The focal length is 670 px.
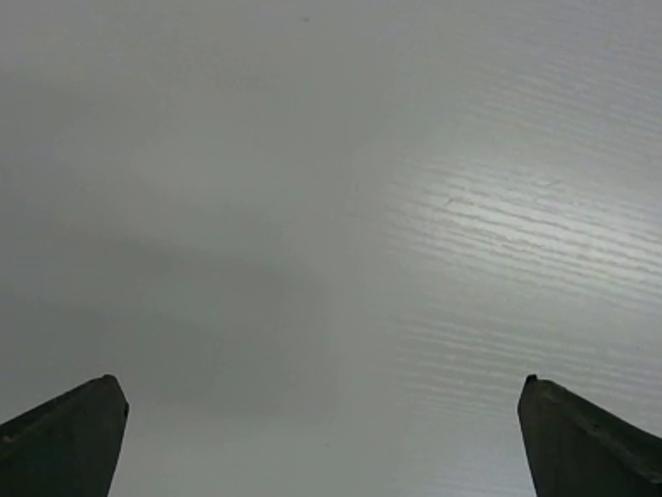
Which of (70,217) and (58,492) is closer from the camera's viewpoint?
(58,492)

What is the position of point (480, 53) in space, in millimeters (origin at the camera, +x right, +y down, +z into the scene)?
(62, -80, 283)

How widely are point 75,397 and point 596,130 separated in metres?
0.24

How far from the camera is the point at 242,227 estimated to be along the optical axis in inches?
11.13

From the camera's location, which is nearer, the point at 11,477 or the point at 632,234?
the point at 11,477

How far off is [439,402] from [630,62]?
168 mm

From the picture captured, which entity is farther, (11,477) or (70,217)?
(70,217)

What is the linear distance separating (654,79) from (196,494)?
0.884 ft

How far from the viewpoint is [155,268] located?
0.924 feet

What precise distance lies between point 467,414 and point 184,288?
0.448 feet

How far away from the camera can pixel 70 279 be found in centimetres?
28.0

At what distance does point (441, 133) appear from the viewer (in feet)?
0.93

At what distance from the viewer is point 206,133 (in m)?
0.28

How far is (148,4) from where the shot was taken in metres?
0.27

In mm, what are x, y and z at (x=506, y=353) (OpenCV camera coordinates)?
(78, 47, 293)

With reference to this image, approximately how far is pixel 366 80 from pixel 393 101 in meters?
0.01

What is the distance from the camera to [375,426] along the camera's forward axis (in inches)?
11.52

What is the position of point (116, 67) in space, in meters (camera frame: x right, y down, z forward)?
(-0.085, -0.072, 0.275)

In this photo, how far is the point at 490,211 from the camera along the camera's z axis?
28.8cm

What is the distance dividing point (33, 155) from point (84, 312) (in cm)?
6.6

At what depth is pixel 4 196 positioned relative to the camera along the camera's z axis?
10.87 inches
